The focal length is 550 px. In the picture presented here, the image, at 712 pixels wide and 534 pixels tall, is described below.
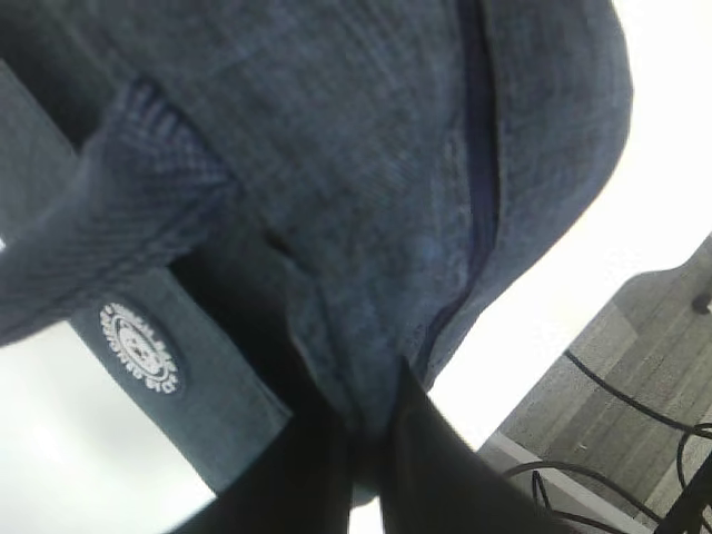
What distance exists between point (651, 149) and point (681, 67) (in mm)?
80

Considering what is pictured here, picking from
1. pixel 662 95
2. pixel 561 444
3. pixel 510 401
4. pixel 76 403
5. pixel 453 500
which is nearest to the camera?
pixel 453 500

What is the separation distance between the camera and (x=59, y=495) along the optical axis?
0.753 ft

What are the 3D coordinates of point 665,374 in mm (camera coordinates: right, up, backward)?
(710, -287, -1268)

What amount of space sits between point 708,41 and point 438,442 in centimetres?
47.1

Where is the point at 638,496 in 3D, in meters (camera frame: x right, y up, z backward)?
(0.598, -0.526, -1.173)

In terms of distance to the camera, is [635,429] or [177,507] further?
[635,429]

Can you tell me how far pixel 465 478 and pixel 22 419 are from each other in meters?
0.224

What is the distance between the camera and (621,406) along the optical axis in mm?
1203

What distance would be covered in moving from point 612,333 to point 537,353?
1.042m

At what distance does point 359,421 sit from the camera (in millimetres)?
90

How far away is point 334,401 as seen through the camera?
93mm

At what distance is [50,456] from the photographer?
0.758 feet

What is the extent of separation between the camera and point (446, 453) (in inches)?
3.14

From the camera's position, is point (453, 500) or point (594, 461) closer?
point (453, 500)

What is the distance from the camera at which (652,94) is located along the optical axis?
0.394m

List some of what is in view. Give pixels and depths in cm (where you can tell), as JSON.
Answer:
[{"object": "fabric", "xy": [378, 368], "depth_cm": 9.2}, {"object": "round white logo", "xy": [139, 348]}]

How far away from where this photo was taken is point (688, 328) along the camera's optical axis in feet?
4.326
